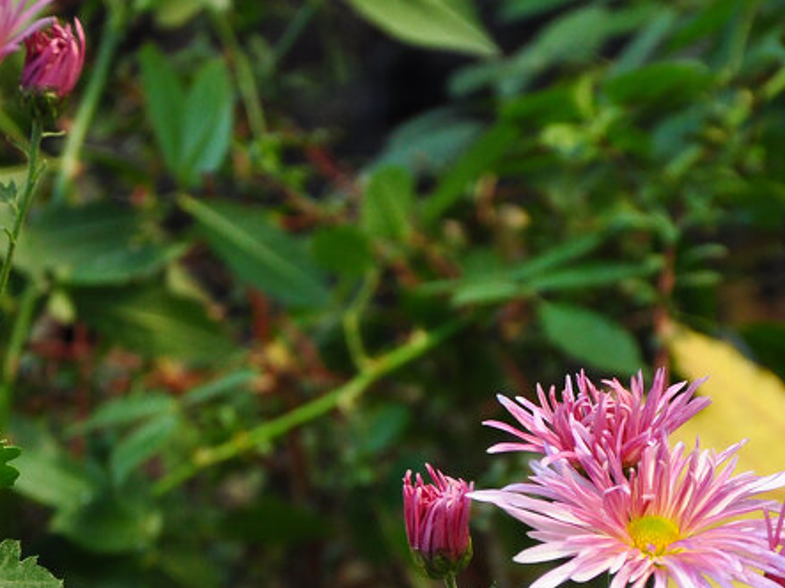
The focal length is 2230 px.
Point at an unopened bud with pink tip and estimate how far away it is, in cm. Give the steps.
Location: (438, 523)
Edge pixels: (431, 466), (443, 578)
Apparent span = √((443 - 431)² + (578 - 466)²) = 113 px
True span ≈ 2.1 cm
Distance from the camera = focal length · true span / apparent span = 2230 · 2.1 / 113 = 41.4 cm
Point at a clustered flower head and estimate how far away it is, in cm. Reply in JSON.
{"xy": [665, 509], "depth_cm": 39.7}
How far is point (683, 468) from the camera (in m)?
0.397
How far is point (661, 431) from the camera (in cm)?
40.3
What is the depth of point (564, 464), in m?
0.398
